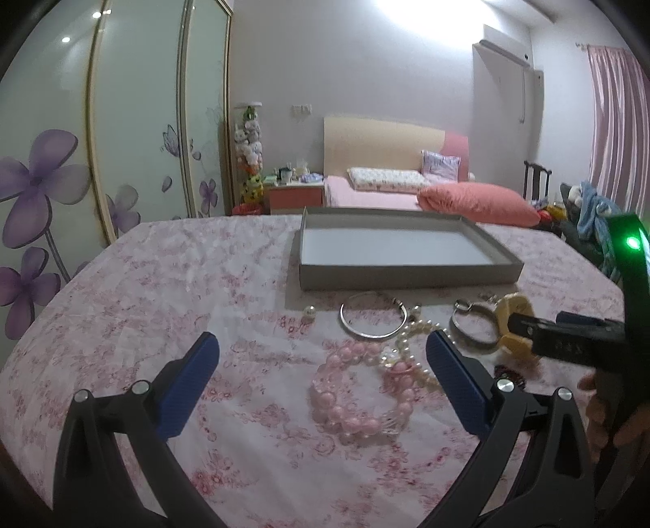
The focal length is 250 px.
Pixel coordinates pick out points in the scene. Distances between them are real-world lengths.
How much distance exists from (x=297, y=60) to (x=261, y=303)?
236.2 centimetres

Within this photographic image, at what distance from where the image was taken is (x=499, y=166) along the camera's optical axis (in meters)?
2.19

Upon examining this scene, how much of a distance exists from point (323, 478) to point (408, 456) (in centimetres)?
5.8

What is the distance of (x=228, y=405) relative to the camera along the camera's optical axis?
0.516ft

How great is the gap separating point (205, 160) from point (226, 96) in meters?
0.75

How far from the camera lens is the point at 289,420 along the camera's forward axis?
0.15 metres

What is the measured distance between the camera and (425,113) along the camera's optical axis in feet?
6.44

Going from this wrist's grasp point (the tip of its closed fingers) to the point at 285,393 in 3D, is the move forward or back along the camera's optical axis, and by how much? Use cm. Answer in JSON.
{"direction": "forward", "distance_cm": 4.2}

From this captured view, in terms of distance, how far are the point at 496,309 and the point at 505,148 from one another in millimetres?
3007

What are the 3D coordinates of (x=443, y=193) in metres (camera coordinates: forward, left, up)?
(1.272, -0.678, 0.406)

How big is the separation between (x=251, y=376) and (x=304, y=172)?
2111 mm

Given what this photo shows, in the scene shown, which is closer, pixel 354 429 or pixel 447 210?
pixel 354 429

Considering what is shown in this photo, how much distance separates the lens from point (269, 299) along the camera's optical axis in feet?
0.89

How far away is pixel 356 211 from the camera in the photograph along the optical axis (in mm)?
452

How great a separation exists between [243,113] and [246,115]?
62 mm

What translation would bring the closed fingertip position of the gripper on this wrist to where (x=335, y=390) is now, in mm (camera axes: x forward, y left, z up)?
(45, -9, -62)

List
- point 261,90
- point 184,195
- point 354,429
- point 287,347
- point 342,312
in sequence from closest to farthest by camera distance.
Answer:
point 354,429
point 287,347
point 342,312
point 184,195
point 261,90

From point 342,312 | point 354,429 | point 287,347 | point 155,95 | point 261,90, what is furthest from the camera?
point 261,90

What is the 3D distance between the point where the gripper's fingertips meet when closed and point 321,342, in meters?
0.10

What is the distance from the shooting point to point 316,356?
0.20m

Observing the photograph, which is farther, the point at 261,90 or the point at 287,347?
the point at 261,90

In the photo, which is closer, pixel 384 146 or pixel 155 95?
pixel 155 95

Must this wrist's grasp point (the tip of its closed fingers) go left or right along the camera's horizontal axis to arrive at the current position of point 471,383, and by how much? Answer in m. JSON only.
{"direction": "right", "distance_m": 0.050}

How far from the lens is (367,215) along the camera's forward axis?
455 mm

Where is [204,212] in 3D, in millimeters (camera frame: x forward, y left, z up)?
(1649, 872, 383)

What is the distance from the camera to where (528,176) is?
6.136 ft

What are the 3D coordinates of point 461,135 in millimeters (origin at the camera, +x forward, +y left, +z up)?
(2010, -1393, 1317)
